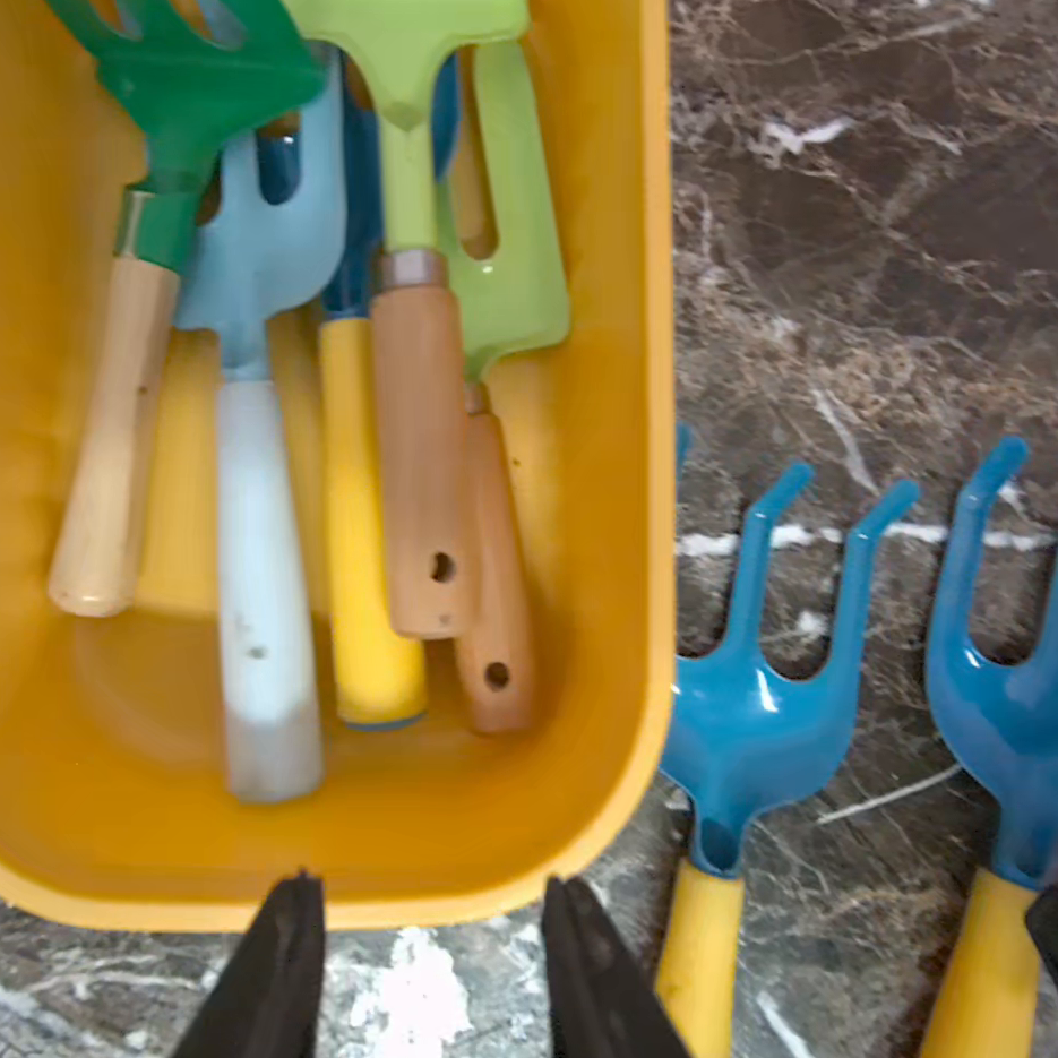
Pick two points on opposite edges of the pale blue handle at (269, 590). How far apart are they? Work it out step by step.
True span ≈ 2.2 cm
Edges: (220, 593), (306, 588)
Span in pixels = √((306 − 220)² + (593 − 588)²) = 86 px
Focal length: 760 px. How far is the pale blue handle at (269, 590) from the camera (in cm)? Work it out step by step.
Distance from the camera = focal length × true span / span in pixels = 760 × 2.2 / 86 = 19.4 cm
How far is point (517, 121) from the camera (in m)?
0.21
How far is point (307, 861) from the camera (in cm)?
17.2
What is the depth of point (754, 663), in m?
0.22
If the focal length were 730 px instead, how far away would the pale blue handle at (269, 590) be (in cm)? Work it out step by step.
Distance from the camera = focal length × true span / span in pixels = 730 × 2.2 / 86 = 18.7 cm
